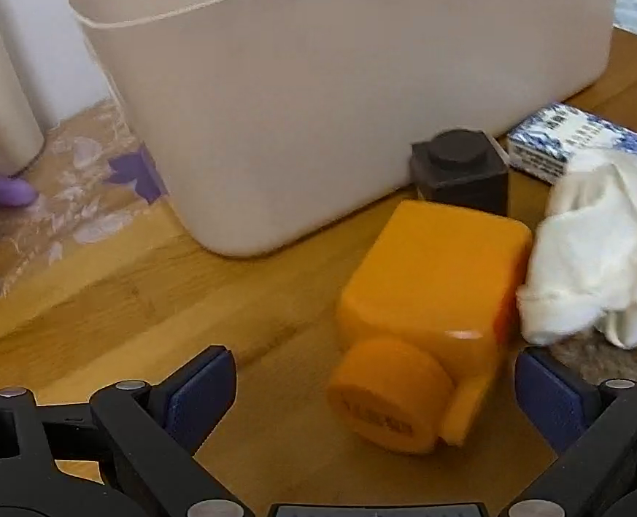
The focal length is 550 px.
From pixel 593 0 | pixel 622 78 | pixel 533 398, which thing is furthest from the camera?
pixel 622 78

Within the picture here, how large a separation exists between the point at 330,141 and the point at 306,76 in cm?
3.3

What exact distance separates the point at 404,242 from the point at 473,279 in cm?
2.6

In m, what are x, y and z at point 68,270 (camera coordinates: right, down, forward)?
(-0.131, 0.007, 0.264)

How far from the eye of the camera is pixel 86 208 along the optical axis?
30.2 centimetres

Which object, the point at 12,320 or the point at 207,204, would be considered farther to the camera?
the point at 12,320

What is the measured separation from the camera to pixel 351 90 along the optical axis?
0.647ft

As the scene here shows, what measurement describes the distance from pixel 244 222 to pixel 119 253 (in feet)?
0.29

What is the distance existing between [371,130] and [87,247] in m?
0.17

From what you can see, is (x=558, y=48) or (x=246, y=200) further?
(x=558, y=48)

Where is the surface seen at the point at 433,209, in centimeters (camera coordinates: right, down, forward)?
(3.8, -1.6, 17.6)

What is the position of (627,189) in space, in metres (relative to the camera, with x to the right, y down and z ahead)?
(0.089, -0.019, 0.139)

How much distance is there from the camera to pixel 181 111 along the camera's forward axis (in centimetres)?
17.8

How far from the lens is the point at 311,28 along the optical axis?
0.17 metres

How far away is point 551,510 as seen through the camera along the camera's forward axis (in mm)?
61

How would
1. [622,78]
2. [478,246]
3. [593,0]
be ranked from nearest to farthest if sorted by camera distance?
[478,246] → [593,0] → [622,78]

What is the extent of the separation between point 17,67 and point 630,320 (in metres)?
0.44

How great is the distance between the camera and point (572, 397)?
10.1 centimetres

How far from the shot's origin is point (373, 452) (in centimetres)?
16.7

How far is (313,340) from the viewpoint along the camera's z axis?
205 mm

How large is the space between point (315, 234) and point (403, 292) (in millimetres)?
97

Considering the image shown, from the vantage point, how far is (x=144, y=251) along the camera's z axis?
0.863 ft

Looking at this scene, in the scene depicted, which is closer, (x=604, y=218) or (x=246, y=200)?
(x=604, y=218)
